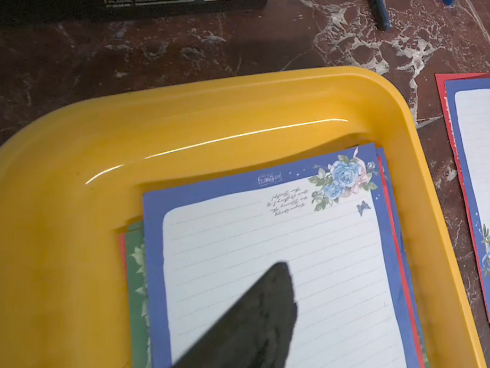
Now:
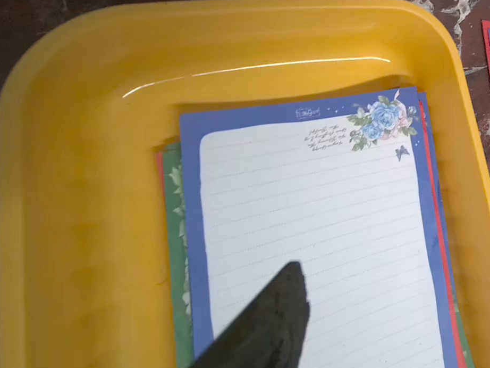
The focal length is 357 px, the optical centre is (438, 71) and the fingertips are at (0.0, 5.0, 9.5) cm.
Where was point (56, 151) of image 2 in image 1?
[18, 243]
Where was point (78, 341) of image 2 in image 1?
out of view
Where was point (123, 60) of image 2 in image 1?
[87, 149]
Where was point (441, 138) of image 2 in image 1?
[399, 189]
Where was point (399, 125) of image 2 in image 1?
[359, 182]
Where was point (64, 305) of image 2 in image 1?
out of view
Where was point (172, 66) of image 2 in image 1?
[135, 148]
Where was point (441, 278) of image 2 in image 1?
[408, 328]
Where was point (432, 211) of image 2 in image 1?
[396, 261]
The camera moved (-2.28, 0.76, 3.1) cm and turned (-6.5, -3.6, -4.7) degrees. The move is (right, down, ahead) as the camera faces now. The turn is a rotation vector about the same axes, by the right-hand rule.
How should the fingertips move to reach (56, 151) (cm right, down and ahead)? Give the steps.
Same point in image 1: (18, 243)
Lens distortion: small
Corrected for the turn = (18, 243) rotated by (6.5, 3.6, 4.7) degrees = (73, 156)
Disparity in x = 73 − 56 = 17 px
Pixels from centre = 73 − 438 = -365 px
Depth = (focal length × move right − pixels from centre × move ahead) ÷ disparity = (357 × (-2.28) − (-365) × 3.1) ÷ 17 = (-813.96 − (-1131.5)) ÷ 17 = 317.54 ÷ 17 = 18.7 cm
Right of the camera ≈ -20.1 cm
Down from the camera ≈ 3.9 cm
Offset = (right, down, depth) − fingertips = (-20.1, 3.9, 18.7) − (0.0, 5.0, 9.5) = (-20.1, -1.1, 9.2) cm
Would the fingertips close on that exact spot? no
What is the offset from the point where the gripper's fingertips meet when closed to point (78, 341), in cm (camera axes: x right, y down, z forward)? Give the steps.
Same point in image 1: out of view, so can't triangulate
Depth by eye ≈ 18.2 cm
Right of the camera ≈ -18.4 cm
Down from the camera ≈ 12.9 cm
Offset = (right, down, depth) − fingertips = (-18.4, 12.9, 18.2) − (0.0, 5.0, 9.5) = (-18.4, 7.9, 8.7) cm
Would the fingertips close on that exact spot? no
